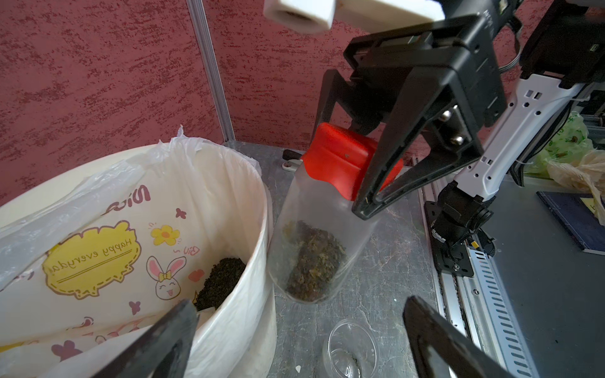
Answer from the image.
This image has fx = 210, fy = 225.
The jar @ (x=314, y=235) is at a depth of 0.15 meters.
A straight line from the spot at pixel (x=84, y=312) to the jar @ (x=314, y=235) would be 0.24 meters long.
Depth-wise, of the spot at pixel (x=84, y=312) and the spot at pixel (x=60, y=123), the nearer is the spot at pixel (x=84, y=312).
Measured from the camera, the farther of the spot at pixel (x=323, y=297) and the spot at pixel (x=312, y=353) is the spot at pixel (x=312, y=353).
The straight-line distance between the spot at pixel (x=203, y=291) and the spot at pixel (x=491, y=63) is 0.45 meters.
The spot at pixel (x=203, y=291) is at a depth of 0.38 meters.
